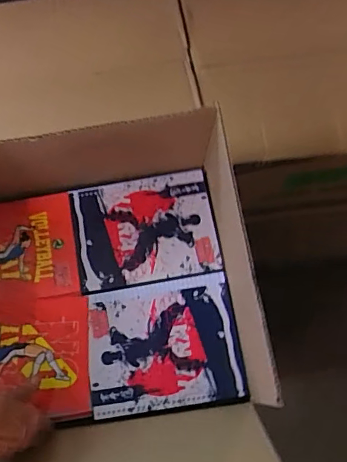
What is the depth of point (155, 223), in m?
0.670
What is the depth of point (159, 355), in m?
0.623
